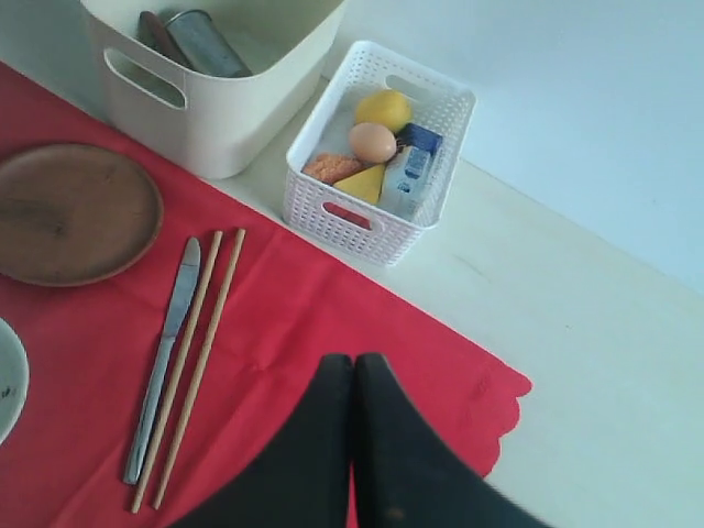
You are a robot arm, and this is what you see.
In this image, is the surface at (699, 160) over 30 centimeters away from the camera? yes
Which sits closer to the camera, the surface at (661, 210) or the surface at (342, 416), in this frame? the surface at (342, 416)
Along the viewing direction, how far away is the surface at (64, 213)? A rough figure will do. 47 centimeters
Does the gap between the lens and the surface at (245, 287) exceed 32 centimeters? yes
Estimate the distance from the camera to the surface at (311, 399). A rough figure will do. 9 centimeters
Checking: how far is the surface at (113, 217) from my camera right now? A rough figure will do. 49 centimeters
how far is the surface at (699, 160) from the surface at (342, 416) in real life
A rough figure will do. 57 centimeters
